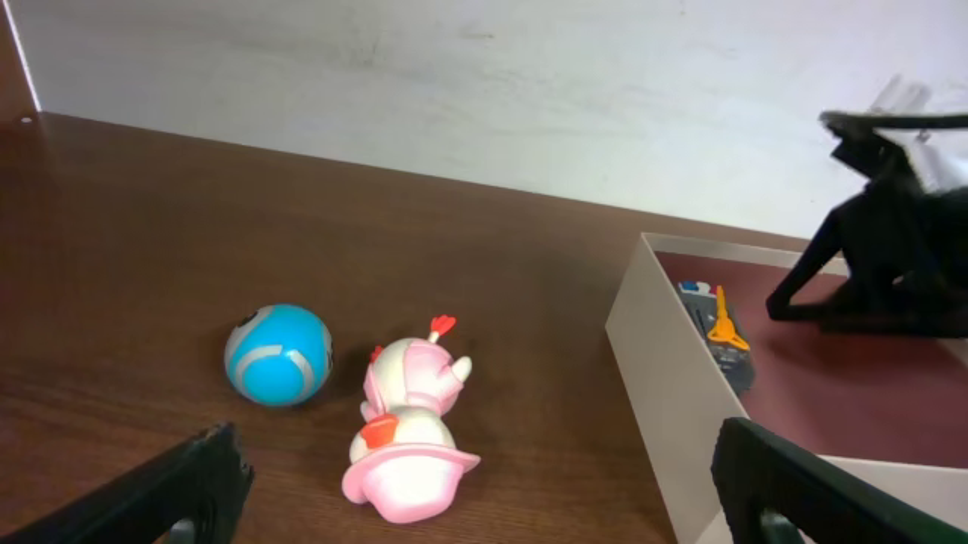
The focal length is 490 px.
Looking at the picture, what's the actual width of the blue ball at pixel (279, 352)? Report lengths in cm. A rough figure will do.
6 centimetres.
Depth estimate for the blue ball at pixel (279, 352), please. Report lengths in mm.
264 millimetres.
